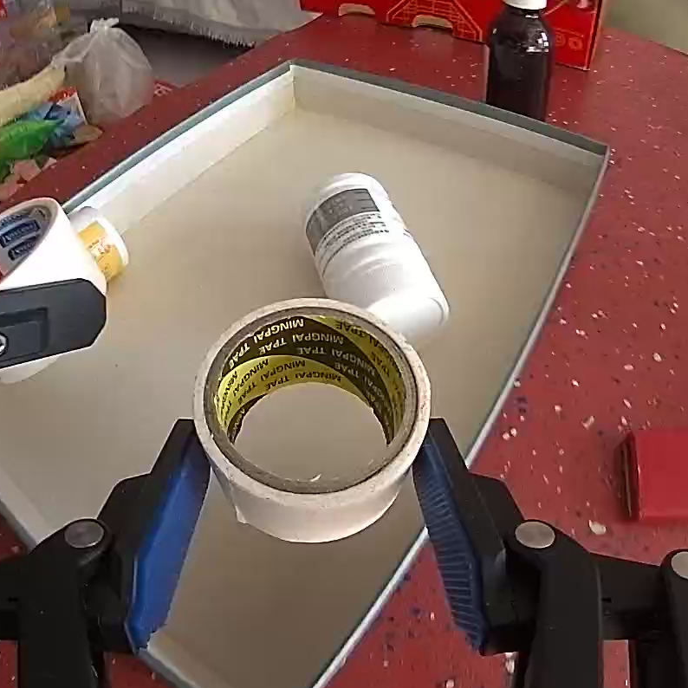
Suppose the picture is spun 180°: on which side of the yellow-printed tape roll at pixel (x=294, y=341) does the dark bottle at pixel (x=520, y=40) land, left or right?
=> left
Which horizontal direction in the camera image points from the dark bottle at pixel (x=520, y=40) toward the yellow-printed tape roll: right or left?
=> left
If the camera fired its flash, would the yellow-printed tape roll catch less of that light than the dark bottle at pixel (x=520, y=40)?
=> no
